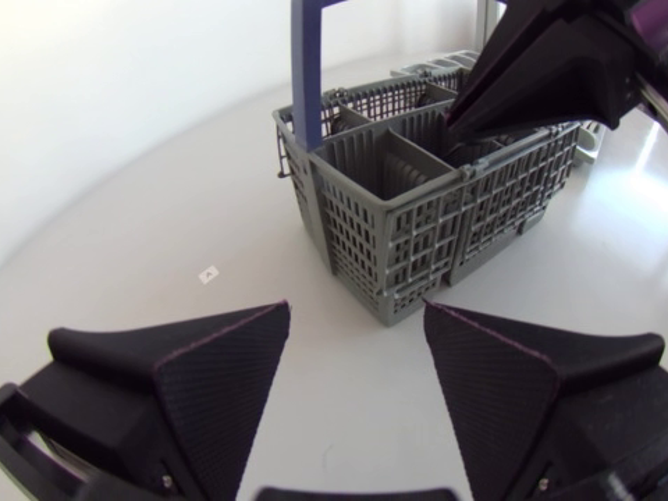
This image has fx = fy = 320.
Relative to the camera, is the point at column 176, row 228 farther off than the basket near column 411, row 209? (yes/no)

Yes

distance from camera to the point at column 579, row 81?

8.3 cm

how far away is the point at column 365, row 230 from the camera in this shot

16.5 cm

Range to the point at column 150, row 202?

38.1 cm

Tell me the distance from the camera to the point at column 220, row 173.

40.4 cm

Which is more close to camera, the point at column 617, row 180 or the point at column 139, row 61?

The point at column 617, row 180

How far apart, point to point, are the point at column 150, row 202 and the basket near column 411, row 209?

37.6 cm

